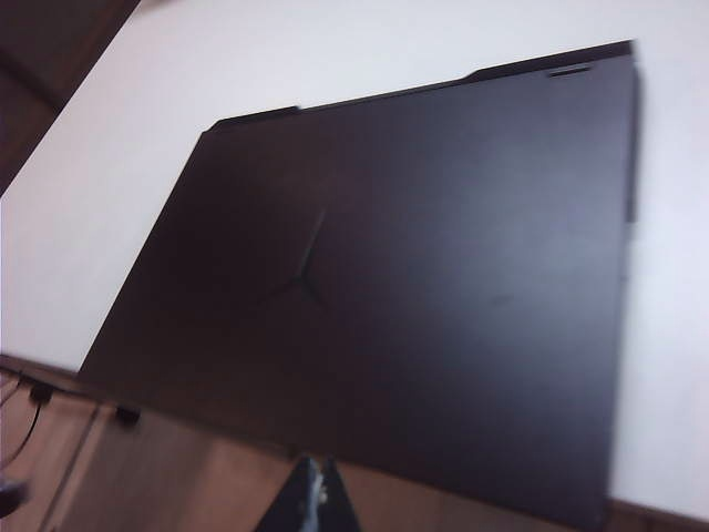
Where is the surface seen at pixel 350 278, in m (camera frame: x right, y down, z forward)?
(-0.006, 0.009, 0.304)

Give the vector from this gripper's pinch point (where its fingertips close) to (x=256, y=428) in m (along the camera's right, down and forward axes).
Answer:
(-0.049, 0.054, 0.185)

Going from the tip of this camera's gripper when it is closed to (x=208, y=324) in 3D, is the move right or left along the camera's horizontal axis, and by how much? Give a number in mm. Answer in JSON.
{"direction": "left", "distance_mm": 95}

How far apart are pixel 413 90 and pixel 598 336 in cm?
22.7

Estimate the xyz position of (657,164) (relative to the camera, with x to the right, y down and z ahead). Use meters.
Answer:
(0.159, -0.053, 0.271)

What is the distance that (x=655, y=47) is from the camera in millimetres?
313

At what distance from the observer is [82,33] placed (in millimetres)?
2819

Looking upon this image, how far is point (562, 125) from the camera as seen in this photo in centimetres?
28.7

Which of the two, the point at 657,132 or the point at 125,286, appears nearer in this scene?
the point at 657,132

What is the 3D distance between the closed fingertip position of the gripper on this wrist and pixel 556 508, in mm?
141

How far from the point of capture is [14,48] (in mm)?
2462

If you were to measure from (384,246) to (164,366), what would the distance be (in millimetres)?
172

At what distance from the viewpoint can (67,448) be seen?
1.426 meters

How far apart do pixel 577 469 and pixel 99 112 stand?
750 mm

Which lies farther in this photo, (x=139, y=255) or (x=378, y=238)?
(x=139, y=255)

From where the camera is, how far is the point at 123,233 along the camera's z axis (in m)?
0.504

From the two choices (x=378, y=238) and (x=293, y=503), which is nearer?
(x=293, y=503)

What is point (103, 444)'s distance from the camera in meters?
1.363

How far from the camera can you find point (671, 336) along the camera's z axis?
224mm

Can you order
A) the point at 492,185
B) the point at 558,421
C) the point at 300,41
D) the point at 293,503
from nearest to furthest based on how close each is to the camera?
the point at 293,503, the point at 558,421, the point at 492,185, the point at 300,41

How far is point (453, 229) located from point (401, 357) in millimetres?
79

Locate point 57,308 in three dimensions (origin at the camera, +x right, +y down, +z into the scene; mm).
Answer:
(-292, 42, 486)

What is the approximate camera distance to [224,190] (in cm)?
41.9

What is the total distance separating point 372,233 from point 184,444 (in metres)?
1.115

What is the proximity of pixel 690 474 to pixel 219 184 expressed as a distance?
370 millimetres

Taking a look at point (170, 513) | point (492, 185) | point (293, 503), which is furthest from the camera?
point (170, 513)

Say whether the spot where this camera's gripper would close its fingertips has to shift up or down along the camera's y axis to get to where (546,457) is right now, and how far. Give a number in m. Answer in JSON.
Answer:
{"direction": "down", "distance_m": 0.041}
